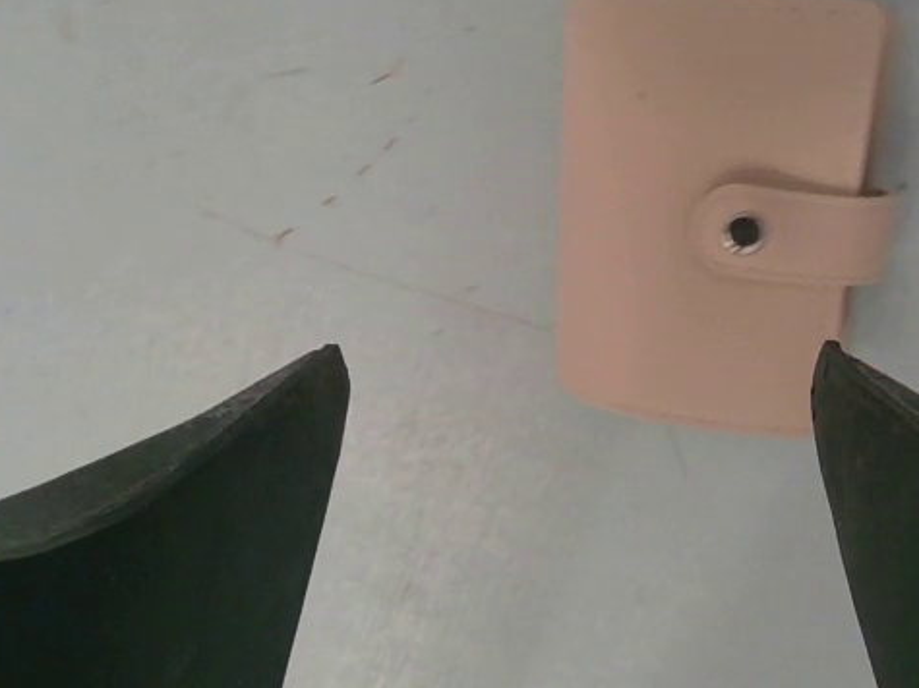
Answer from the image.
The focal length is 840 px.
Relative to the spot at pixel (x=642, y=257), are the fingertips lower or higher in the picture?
Lower
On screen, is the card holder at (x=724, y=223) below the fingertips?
No
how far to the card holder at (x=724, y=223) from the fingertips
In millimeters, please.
About 64 millimeters
